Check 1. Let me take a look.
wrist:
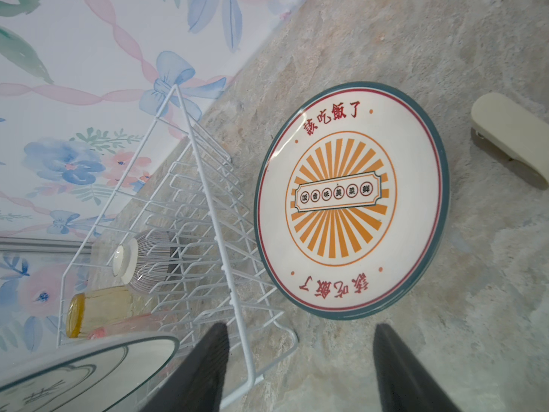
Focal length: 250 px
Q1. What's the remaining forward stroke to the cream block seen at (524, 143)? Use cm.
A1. 9.0 cm

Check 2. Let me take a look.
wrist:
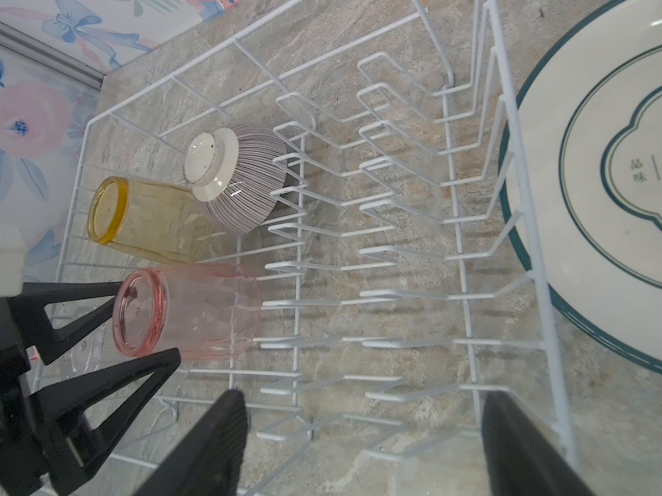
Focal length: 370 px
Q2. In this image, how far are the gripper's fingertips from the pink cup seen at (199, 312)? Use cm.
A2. 24.4 cm

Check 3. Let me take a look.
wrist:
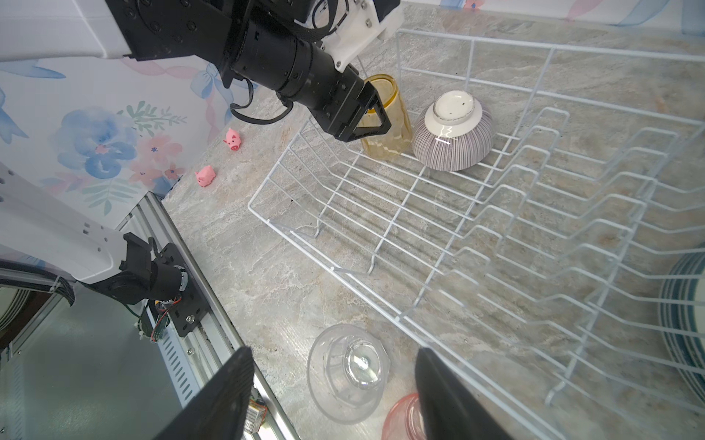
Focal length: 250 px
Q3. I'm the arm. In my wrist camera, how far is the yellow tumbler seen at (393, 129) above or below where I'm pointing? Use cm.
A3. 3.6 cm up

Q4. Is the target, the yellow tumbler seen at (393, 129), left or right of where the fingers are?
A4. right

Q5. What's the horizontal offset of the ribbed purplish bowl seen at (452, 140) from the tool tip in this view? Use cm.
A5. 15.8 cm to the right

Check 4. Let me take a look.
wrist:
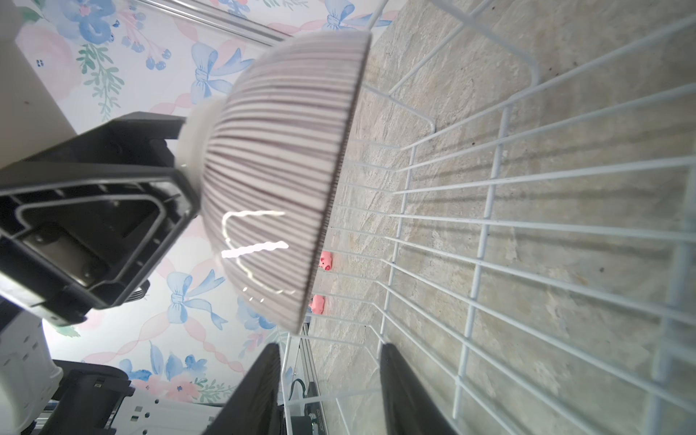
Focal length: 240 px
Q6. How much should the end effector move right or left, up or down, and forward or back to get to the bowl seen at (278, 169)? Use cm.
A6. 1.1 cm to the left, then 7.1 cm up, then 0.5 cm back

